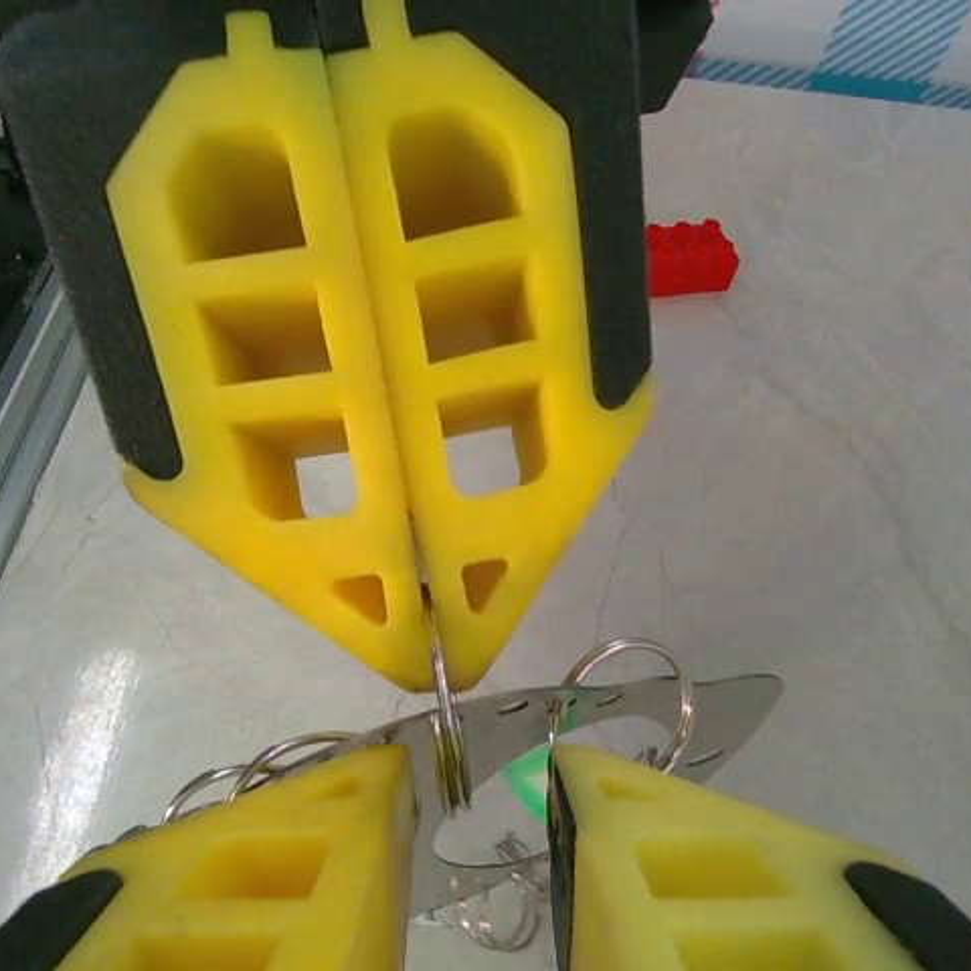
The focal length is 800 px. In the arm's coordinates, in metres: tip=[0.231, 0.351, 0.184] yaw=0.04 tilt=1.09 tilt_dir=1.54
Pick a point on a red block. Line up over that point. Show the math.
Red block: pixel (692, 257)
Spot straight below the gripper: (402, 950)
Gap right in the picture: about 0.127 m
Gap up in the picture: about 0.298 m
Picture right, in the arm's axes = (cos(yaw), sin(yaw)) = (cos(0.04), sin(0.04)) = (0.999, 0.040)
Picture up, in the arm's axes = (-sin(yaw), cos(yaw)) = (-0.040, 0.999)
Move = gap right * picture right + gap up * picture up = 0.127 * (0.999, 0.040) + 0.298 * (-0.040, 0.999) = (0.115, 0.303) m
New position = tip + move = (0.231, 0.351) + (0.115, 0.303) = (0.346, 0.654) m
Distance to move = sqrt(0.115^2 + 0.303^2) = 0.324 m
Lined up to begin with (within 0.02 m)? 0.324 >= 0.02, so no
